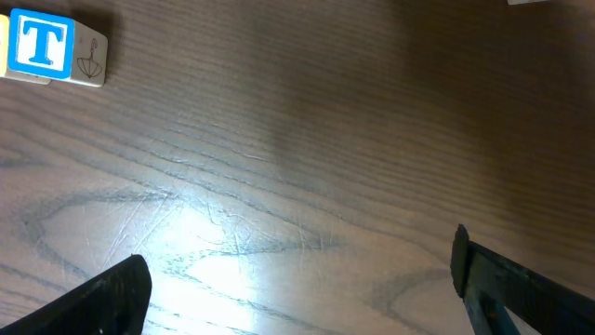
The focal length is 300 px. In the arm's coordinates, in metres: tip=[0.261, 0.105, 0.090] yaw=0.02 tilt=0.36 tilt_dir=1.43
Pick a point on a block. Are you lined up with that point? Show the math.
Block: pixel (57, 47)
Spot straight below the gripper: (285, 208)
Error right in the image ≈ -0.114 m
Error up in the image ≈ 0.089 m
Image right, in the arm's axes = (cos(yaw), sin(yaw)) = (cos(0.02), sin(0.02)) = (1.000, 0.020)
Image up, in the arm's axes = (-sin(yaw), cos(yaw)) = (-0.020, 1.000)
Move = error right · image right + error up · image up = -0.114 · (1.000, 0.020) + 0.089 · (-0.020, 1.000) = (-0.116, 0.087) m
Goal = tip + move = (0.261, 0.105) + (-0.116, 0.087) = (0.145, 0.192) m
Length of the move = √((-0.116)² + 0.087²) = 0.145 m
Lined up (within 0.02 m)? 0.145 ≥ 0.02, so no
